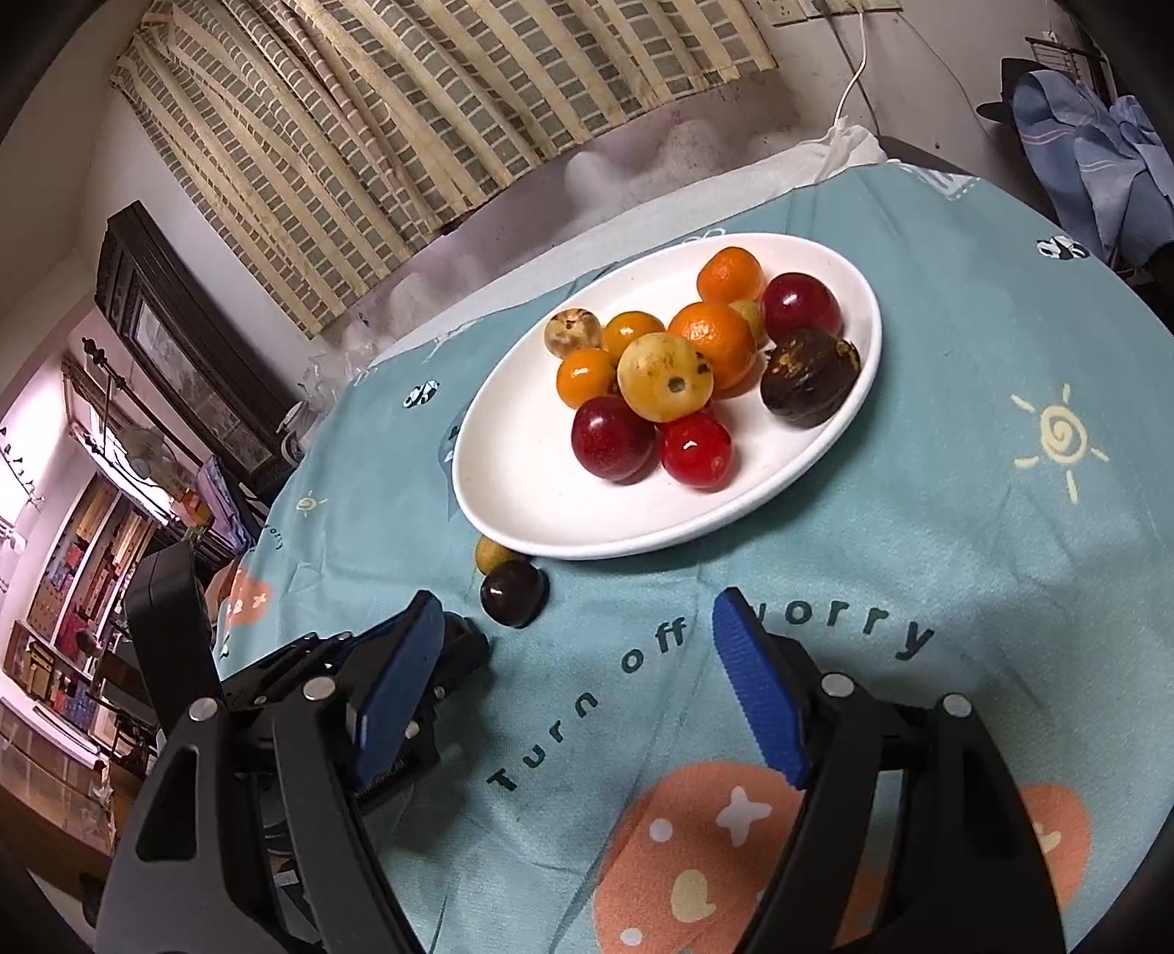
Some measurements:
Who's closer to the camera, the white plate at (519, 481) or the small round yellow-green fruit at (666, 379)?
The small round yellow-green fruit.

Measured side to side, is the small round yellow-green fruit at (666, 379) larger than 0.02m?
Yep.

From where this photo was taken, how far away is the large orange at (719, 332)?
Around 19.4cm.

